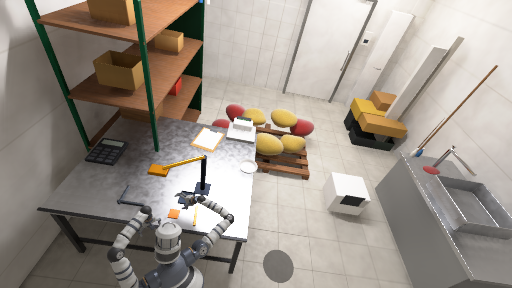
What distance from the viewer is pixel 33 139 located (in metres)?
1.970

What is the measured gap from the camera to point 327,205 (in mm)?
3324

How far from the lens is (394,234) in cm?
314.1

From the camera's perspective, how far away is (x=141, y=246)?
91.59 inches

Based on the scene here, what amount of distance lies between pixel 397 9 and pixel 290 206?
4.253m

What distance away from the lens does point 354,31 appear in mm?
4665

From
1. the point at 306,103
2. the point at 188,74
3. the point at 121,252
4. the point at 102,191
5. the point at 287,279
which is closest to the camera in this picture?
the point at 121,252

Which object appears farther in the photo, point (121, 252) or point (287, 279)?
point (287, 279)

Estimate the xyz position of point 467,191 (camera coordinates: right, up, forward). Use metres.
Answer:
(2.606, -0.585, 2.869)

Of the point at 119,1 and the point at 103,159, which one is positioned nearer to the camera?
the point at 119,1

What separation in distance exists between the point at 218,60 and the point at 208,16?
90.9 centimetres

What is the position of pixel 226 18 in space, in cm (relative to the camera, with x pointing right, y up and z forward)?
(-60.0, 255.1, 473.3)

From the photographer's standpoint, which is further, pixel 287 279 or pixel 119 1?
pixel 287 279

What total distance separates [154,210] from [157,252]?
671 millimetres

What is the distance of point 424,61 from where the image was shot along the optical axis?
367.9cm

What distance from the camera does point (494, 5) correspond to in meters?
3.180

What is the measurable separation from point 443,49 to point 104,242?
512.2 centimetres

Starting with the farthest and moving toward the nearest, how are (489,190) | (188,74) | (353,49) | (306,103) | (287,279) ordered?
(306,103), (353,49), (188,74), (489,190), (287,279)

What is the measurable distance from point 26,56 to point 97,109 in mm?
1013

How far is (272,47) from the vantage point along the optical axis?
5.052 m

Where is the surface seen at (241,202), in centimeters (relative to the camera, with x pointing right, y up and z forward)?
(-13.6, -54.7, 217.7)

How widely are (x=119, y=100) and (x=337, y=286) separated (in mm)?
2973

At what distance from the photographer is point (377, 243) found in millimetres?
3090
